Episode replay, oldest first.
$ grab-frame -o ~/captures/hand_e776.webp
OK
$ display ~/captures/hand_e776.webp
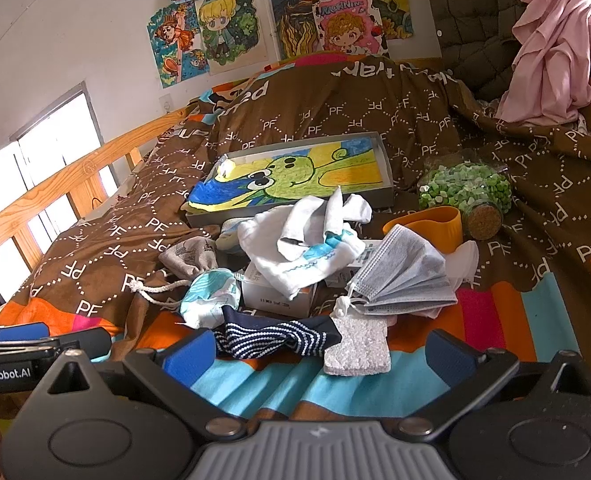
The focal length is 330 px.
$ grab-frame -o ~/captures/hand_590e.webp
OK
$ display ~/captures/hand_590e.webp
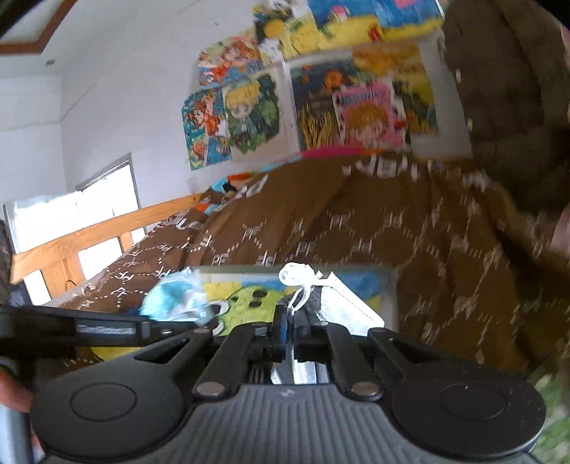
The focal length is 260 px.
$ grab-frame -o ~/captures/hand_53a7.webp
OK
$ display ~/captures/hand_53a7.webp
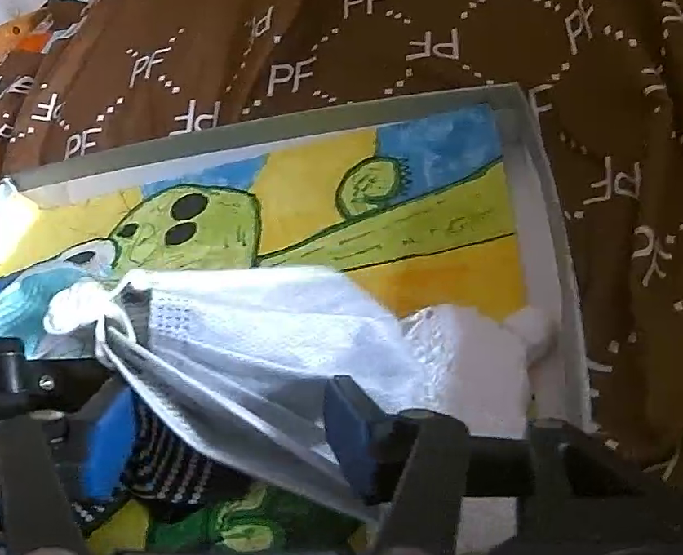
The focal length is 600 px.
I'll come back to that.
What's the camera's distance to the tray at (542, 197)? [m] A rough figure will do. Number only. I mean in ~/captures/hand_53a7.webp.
0.25
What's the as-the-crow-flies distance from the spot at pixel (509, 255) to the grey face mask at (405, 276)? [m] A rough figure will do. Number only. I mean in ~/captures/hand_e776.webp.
0.15
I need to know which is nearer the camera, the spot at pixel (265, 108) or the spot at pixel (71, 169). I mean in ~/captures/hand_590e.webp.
spot at pixel (265, 108)
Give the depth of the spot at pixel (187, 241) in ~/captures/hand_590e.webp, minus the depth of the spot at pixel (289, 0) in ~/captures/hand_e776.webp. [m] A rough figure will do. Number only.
-0.46
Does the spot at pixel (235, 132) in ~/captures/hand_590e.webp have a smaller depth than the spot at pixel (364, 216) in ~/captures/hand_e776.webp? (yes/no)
No
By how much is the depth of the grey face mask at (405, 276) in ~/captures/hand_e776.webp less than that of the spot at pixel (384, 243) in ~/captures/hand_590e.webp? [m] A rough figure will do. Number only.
0.11
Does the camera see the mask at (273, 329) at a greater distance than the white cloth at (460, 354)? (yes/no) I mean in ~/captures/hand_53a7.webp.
No
